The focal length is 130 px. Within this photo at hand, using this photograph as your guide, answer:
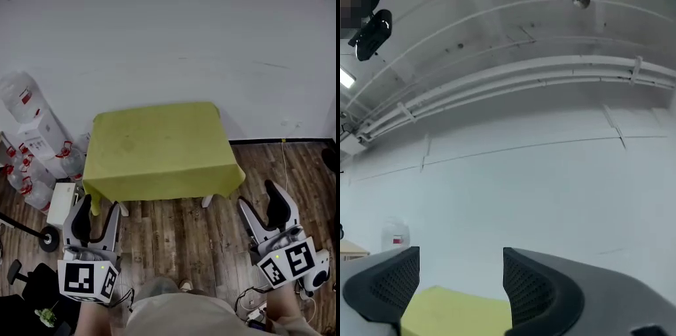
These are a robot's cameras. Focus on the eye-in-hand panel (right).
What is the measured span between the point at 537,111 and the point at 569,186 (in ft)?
3.276

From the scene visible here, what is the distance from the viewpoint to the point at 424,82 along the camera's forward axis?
5.611 feet

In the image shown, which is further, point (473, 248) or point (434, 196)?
point (434, 196)

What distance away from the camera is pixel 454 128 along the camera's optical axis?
5.877 ft

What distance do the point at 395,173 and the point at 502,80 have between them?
6.544 ft

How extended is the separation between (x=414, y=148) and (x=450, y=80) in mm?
1303

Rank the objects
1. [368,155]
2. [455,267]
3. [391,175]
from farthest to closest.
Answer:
[368,155]
[391,175]
[455,267]

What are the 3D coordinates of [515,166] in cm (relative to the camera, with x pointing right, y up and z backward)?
(7.3, 0.9, -140.7)

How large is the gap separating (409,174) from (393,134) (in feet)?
4.241

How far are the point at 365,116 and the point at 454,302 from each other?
10.443 ft

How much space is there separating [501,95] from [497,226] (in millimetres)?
1803

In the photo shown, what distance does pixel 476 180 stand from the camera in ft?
4.552

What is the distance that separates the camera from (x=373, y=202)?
1.406 m

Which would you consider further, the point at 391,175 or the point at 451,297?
the point at 391,175

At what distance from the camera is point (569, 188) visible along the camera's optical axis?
1.257 metres

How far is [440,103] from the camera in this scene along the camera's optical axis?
1415 millimetres

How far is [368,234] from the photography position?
1161 millimetres

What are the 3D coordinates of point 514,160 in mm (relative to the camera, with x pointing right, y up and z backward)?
(66, 83, -1442)

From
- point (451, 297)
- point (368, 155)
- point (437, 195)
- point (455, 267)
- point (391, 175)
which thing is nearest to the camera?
point (451, 297)

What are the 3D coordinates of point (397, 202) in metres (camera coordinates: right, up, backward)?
(-1.481, -0.465, -1.366)

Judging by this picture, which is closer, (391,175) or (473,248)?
(473,248)

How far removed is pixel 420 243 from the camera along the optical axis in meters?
1.119

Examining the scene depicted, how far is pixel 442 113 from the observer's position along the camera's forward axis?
1.994 m
